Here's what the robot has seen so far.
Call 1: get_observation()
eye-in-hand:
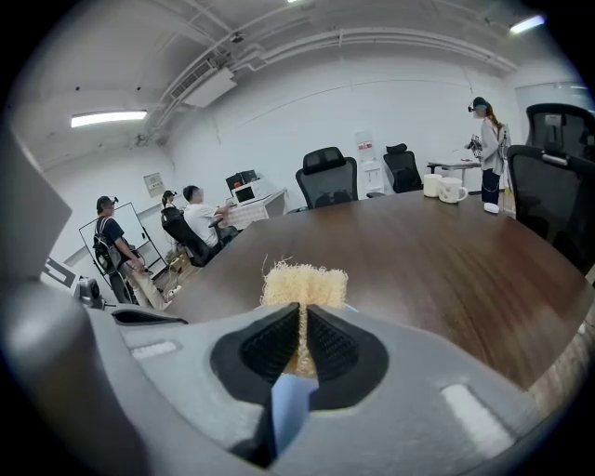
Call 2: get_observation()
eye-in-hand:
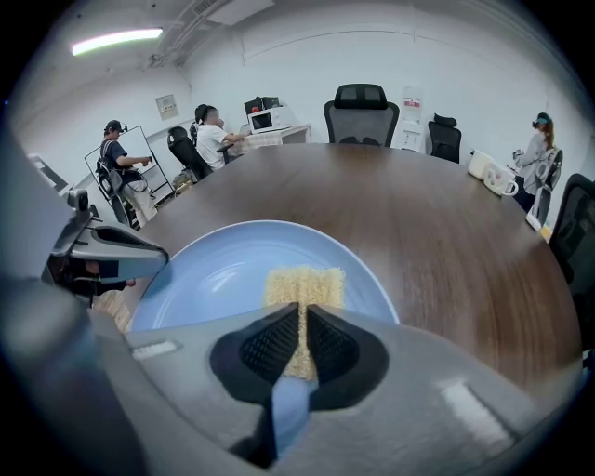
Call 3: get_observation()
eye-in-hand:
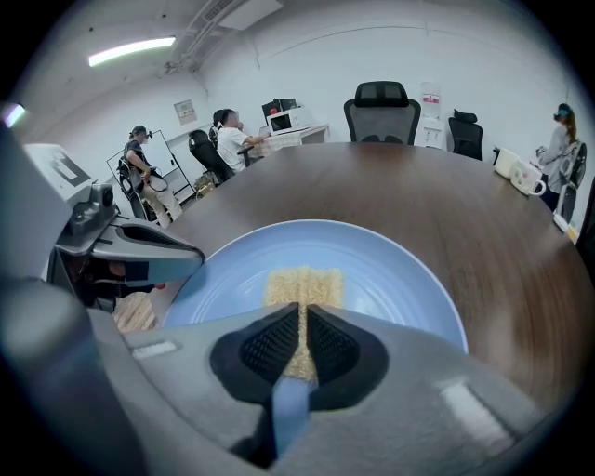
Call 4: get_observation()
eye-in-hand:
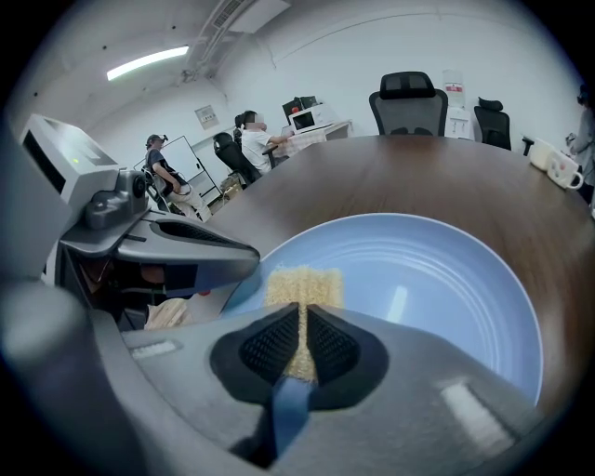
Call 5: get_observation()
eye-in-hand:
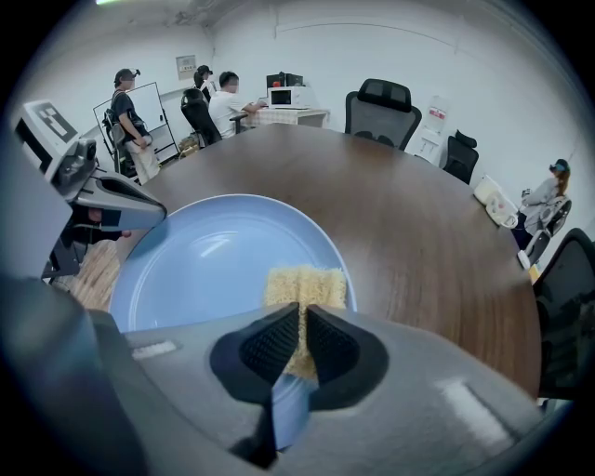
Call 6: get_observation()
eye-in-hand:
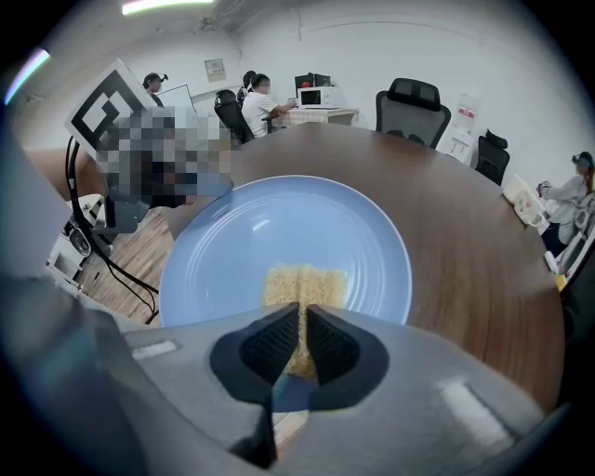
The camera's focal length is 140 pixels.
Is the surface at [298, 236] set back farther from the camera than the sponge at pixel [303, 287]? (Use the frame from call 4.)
Yes.
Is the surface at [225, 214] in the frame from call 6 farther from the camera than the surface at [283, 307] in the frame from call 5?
Yes.
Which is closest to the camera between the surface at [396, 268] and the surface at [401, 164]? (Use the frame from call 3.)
The surface at [396, 268].
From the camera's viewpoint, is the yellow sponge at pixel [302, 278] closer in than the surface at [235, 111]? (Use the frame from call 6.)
Yes.
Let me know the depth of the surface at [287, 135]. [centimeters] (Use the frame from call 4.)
Approximately 170.7 centimetres.
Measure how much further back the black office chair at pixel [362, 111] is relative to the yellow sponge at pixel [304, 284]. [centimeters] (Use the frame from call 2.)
Approximately 66.0 centimetres.
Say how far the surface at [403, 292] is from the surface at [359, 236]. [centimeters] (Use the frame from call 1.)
Approximately 22.9 centimetres.
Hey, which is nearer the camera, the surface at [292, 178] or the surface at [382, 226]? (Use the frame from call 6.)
The surface at [382, 226].
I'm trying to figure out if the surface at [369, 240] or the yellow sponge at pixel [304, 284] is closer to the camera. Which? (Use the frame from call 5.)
The yellow sponge at pixel [304, 284].
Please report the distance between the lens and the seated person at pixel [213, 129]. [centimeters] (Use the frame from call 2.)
Approximately 131.5 centimetres.
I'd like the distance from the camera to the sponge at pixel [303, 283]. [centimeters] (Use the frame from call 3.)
Approximately 11.9 centimetres.
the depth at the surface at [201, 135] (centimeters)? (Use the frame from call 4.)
Approximately 263.9 centimetres.
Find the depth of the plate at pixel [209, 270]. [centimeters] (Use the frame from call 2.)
Approximately 15.4 centimetres.
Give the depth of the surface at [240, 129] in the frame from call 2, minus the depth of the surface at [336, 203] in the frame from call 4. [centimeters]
176.2 centimetres.
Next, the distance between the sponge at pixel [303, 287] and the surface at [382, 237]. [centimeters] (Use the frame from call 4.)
Approximately 9.2 centimetres.
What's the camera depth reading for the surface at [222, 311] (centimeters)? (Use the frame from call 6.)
Approximately 12.3 centimetres.
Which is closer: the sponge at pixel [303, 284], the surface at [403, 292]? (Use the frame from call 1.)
The sponge at pixel [303, 284].
